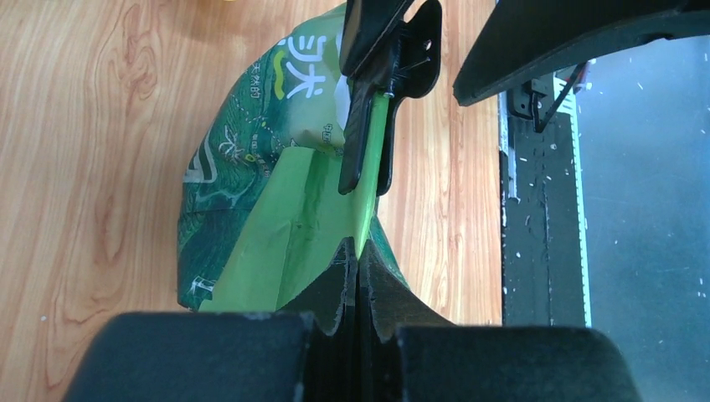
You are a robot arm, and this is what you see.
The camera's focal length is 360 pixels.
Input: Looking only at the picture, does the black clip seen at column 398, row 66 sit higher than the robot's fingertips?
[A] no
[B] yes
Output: B
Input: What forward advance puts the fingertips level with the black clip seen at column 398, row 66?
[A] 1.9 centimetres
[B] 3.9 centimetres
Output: B
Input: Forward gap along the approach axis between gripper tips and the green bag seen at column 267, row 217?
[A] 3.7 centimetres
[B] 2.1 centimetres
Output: B
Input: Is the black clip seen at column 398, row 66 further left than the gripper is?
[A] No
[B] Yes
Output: A
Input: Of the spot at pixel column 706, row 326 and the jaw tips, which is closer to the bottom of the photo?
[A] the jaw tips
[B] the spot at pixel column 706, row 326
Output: B
